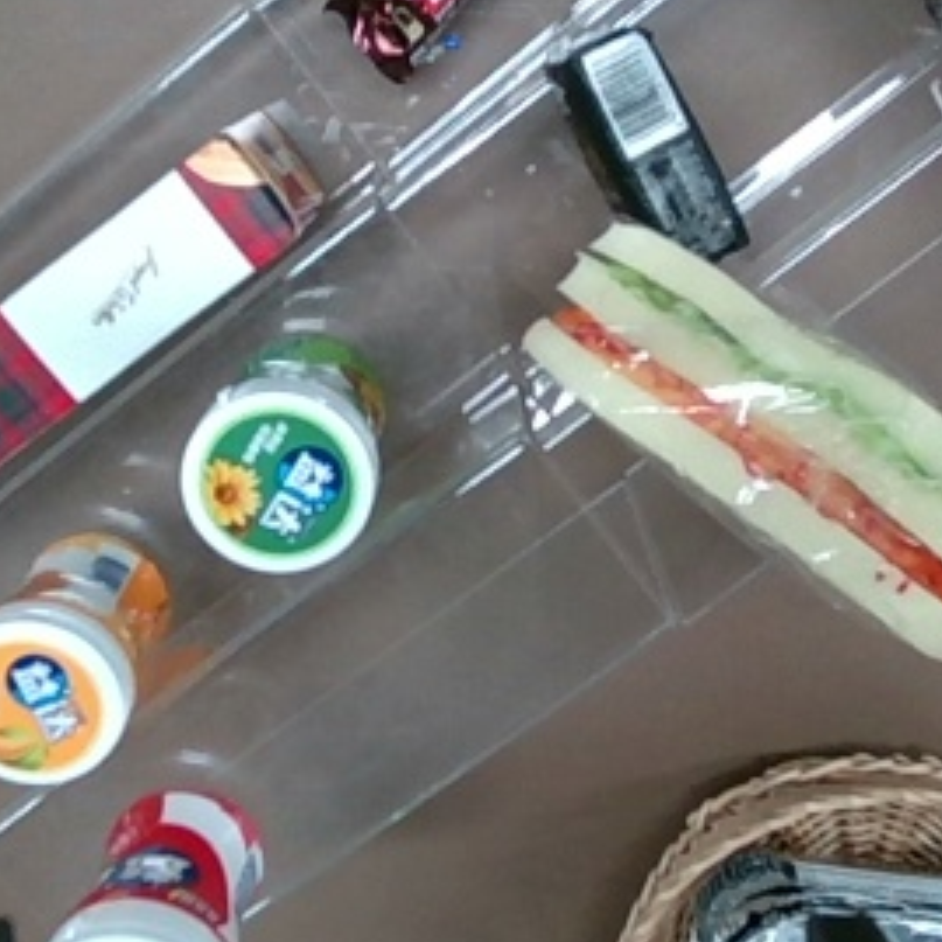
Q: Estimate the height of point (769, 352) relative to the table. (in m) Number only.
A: 0.194
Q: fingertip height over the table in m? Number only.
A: 0.402
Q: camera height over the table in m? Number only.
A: 0.537
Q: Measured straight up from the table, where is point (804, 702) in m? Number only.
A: 0.000
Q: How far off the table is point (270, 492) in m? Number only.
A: 0.168
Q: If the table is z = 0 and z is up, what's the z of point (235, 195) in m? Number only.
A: 0.105
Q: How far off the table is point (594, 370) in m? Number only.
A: 0.174
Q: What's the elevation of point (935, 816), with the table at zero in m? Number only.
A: 0.036
